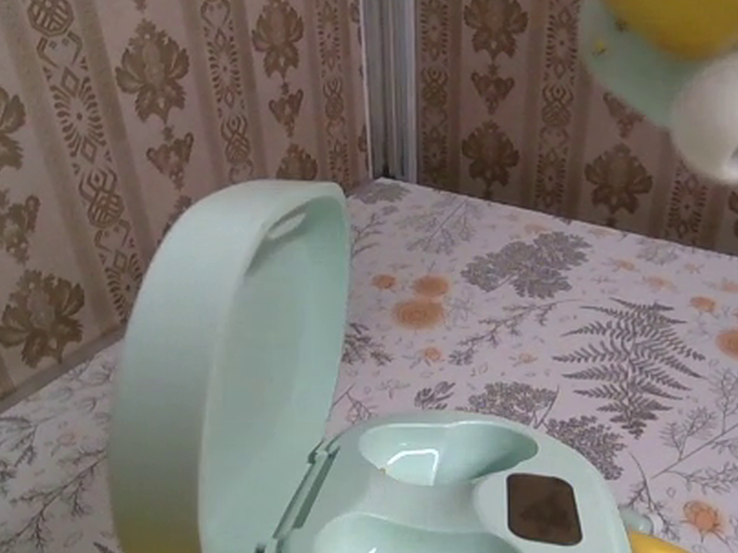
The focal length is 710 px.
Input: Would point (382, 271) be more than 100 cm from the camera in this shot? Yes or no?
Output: no
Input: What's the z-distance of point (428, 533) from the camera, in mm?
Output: 76 mm
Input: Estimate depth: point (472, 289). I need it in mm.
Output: 566 mm
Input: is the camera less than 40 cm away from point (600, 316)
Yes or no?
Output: no
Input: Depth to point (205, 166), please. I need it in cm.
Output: 61.7 cm
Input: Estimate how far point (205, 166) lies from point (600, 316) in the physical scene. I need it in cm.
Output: 34.6 cm
